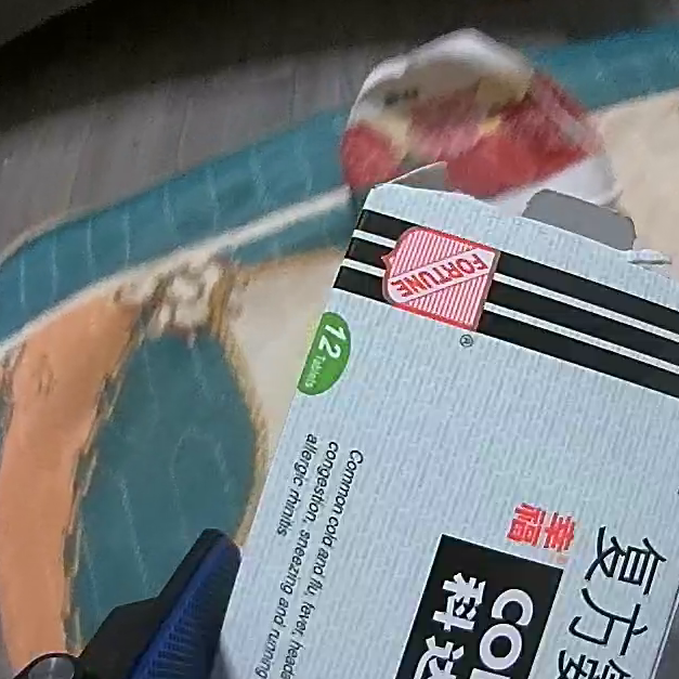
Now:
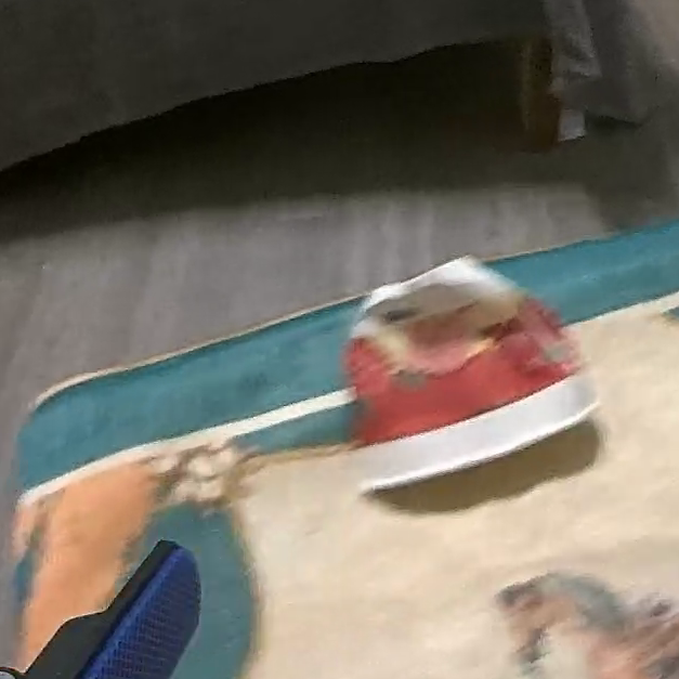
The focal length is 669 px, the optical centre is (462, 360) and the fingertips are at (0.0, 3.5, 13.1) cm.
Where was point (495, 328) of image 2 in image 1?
[506, 106]
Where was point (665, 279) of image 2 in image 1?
out of view
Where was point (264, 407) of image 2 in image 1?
[250, 218]
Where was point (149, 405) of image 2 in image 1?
[121, 235]
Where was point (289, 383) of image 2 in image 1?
[276, 191]
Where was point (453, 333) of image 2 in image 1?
[460, 114]
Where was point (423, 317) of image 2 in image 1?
[426, 99]
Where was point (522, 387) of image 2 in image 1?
[540, 168]
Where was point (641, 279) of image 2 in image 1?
[655, 72]
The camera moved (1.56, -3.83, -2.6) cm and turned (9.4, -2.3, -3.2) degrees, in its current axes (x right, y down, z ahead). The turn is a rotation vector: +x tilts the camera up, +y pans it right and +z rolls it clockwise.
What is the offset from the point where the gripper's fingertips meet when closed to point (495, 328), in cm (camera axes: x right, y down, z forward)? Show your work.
Same point in image 1: (506, 106)
Lens distortion: too large to triangulate
Depth ≈ 26.1 cm
Right of the camera = (x − centre x) × depth ÷ focal length = (495 − 462) × 26.1 ÷ 669 = 1.3 cm
Down from the camera = (y − centre y) × depth ÷ focal length = (328 − 360) × 26.1 ÷ 669 = -1.2 cm
From the fingertips = (right, down, depth) − fingertips = (1.3, -1.2, 26.1) − (0.0, 3.5, 13.1) = (1.3, -4.7, 13.0) cm
Between the fingers? no
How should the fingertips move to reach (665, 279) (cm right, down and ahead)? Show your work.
Same point in image 1: out of view, so can't triangulate
Depth ≈ 30.6 cm
Right of the camera ≈ 9.6 cm
Down from the camera ≈ -3.8 cm
From the fingertips = (right, down, depth) − fingertips = (9.6, -3.8, 30.6) − (0.0, 3.5, 13.1) = (9.6, -7.3, 17.5) cm
Between the fingers? no
